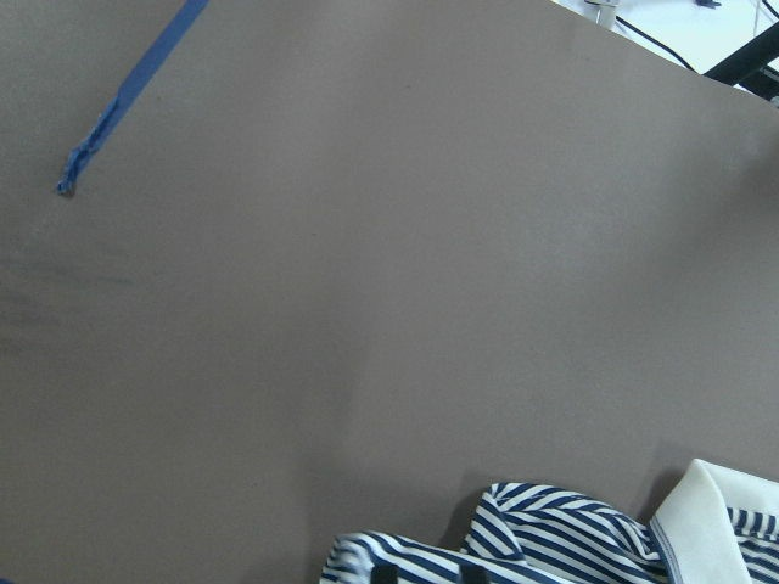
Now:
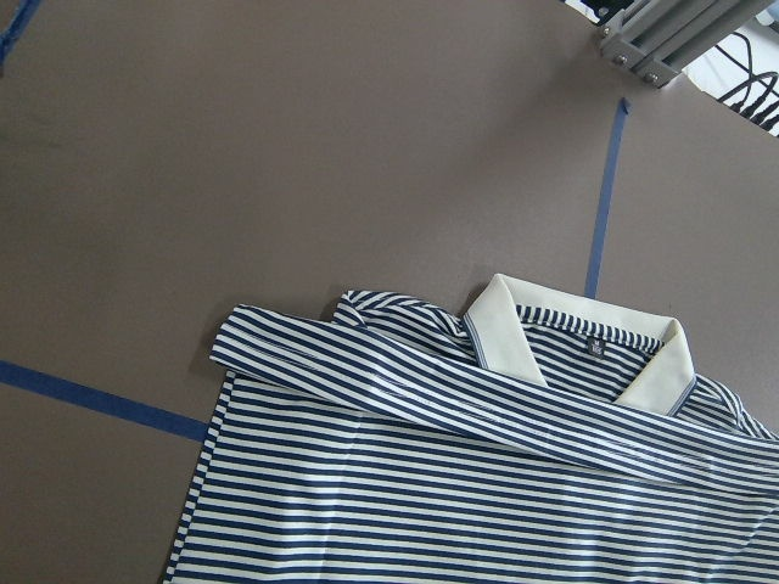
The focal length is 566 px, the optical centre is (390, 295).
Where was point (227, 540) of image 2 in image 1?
out of view
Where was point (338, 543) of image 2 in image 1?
out of view
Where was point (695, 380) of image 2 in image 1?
out of view
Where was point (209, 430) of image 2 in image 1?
out of view
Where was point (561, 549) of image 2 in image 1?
out of view
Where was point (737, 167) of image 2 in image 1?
out of view
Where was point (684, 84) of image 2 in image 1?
out of view
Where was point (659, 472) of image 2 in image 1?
out of view
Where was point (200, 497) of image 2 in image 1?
out of view
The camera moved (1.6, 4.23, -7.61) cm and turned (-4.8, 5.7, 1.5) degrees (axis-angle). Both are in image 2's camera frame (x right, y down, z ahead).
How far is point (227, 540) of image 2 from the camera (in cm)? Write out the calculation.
Same point in image 1: out of view, so can't triangulate
Depth by eye: about 29.1 cm
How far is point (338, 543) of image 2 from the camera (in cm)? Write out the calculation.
Same point in image 1: out of view, so can't triangulate
Depth by eye: about 31.0 cm
